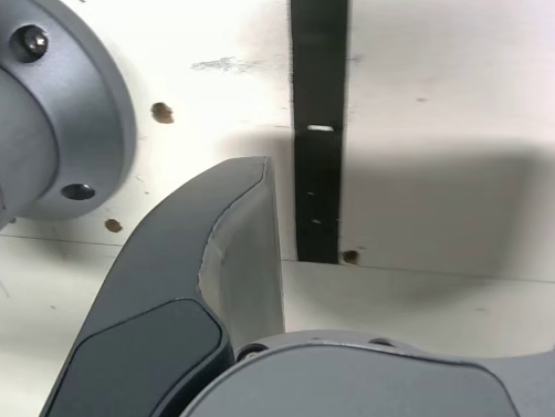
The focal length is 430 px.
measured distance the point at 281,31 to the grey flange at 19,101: 9.3 cm
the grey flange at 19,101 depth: 14.4 cm
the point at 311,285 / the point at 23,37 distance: 15.6 cm
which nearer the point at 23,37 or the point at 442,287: the point at 23,37
